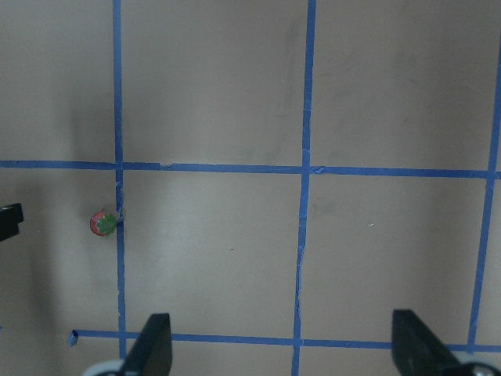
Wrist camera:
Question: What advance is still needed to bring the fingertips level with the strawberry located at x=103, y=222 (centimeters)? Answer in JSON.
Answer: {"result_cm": 29.3}

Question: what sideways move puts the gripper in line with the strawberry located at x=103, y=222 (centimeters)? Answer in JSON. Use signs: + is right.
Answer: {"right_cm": -20.1}

